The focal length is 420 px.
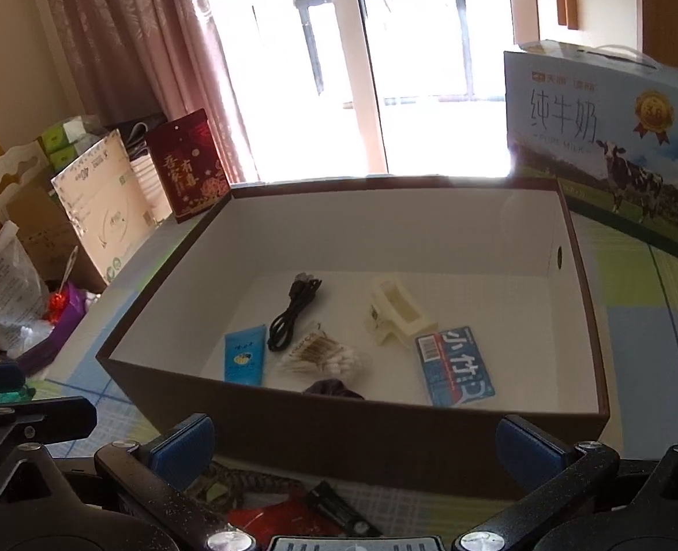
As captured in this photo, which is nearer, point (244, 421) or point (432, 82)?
point (244, 421)

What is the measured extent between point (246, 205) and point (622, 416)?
0.419 m

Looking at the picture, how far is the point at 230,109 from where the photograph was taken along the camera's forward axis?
1509 mm

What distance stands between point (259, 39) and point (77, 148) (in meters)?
1.472

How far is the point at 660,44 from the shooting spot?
402mm

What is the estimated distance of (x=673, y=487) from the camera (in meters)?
0.061

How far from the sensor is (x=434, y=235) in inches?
16.52

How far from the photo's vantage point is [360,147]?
1.738m

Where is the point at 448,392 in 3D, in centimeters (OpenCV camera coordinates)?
(8.1, 8.6, 30.3)

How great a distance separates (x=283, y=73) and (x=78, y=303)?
6.883ft

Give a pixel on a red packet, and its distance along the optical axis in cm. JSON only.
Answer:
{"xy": [276, 519], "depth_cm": 25.0}

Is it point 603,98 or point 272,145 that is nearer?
point 603,98

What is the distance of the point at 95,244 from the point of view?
112.9 cm

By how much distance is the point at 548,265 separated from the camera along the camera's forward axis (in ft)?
1.313

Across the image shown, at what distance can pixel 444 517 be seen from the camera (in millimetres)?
258

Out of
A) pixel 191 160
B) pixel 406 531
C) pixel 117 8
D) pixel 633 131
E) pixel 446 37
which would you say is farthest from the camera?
pixel 446 37

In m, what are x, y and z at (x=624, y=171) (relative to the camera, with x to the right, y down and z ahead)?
(0.324, -0.127, 0.407)

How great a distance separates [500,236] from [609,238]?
177 millimetres
